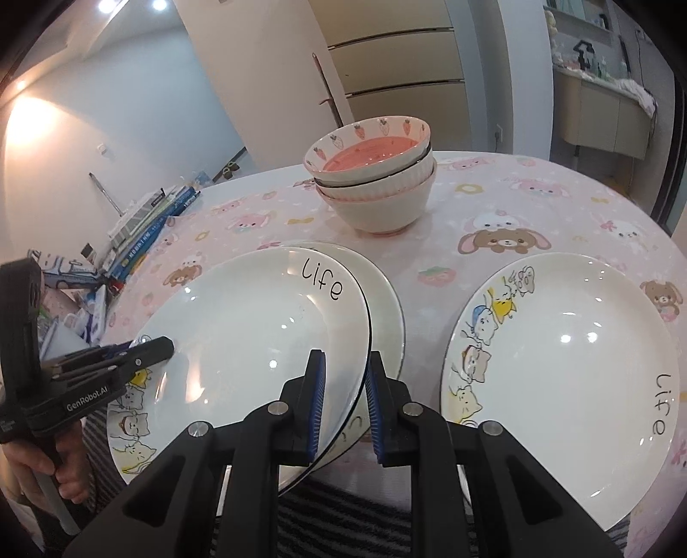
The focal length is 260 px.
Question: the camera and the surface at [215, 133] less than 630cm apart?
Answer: yep

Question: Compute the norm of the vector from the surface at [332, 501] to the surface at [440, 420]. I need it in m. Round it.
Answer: 0.10m

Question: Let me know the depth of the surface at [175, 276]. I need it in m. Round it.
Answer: 0.35m

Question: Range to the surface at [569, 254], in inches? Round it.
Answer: 6in

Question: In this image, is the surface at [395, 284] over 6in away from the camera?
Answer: yep

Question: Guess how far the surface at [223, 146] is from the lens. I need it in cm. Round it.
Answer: 284cm

